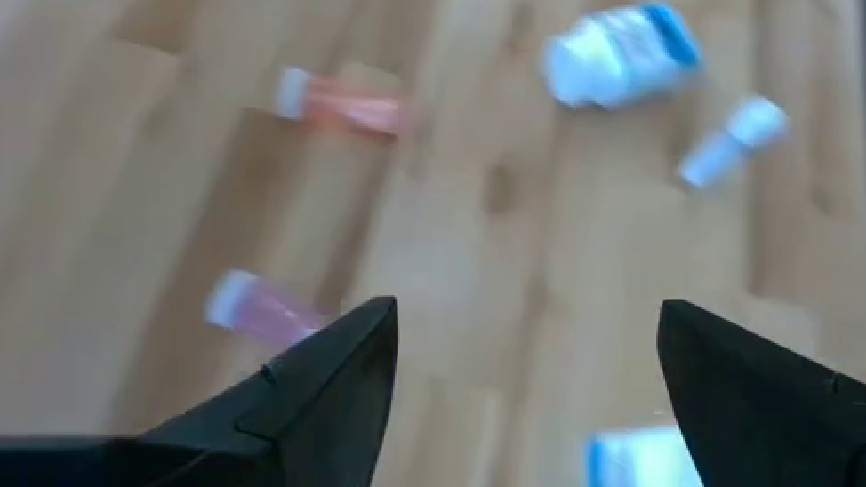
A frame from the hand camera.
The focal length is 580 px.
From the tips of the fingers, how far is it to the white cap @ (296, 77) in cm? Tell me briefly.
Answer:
approx 27.7 cm
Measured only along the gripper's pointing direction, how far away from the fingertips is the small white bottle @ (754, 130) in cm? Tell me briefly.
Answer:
It's 21.0 cm.
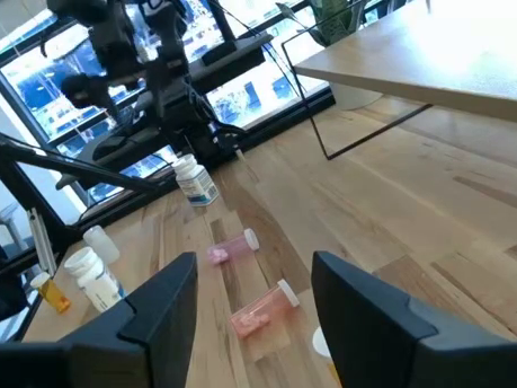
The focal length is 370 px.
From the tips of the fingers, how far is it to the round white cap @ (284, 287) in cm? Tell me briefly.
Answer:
approx 23.9 cm
